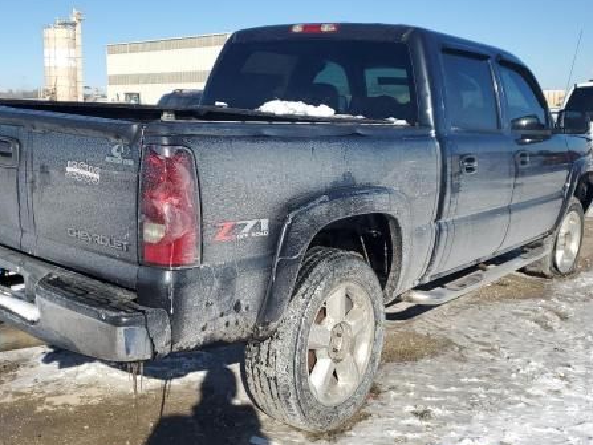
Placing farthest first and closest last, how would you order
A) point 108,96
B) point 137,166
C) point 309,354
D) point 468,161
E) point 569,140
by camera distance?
point 108,96
point 569,140
point 468,161
point 309,354
point 137,166

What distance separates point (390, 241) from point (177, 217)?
153 centimetres

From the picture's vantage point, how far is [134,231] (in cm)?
236

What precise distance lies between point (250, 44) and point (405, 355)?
94.3 inches

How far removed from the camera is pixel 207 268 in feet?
7.90

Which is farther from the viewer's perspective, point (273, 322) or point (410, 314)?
point (410, 314)

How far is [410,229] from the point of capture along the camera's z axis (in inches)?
137

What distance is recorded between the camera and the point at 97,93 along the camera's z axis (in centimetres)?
5267

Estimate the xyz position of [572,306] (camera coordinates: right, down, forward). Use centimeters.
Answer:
(233, 70, 557)

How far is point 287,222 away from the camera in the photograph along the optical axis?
105 inches

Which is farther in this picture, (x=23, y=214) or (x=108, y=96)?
(x=108, y=96)

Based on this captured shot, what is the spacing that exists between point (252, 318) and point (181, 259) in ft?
1.58

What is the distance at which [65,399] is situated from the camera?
3470mm

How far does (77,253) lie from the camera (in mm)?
2583

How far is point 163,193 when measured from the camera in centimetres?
227

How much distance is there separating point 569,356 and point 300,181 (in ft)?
8.71

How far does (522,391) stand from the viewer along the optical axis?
3807 mm

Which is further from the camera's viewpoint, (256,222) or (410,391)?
(410,391)

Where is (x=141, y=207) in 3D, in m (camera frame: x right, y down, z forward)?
(-0.56, -0.05, 2.31)

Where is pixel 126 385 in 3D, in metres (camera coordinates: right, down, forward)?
(-0.97, 0.93, 3.67)

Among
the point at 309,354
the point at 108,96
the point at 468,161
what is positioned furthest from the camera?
the point at 108,96

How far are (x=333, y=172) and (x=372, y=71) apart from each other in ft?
4.39

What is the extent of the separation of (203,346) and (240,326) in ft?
0.57
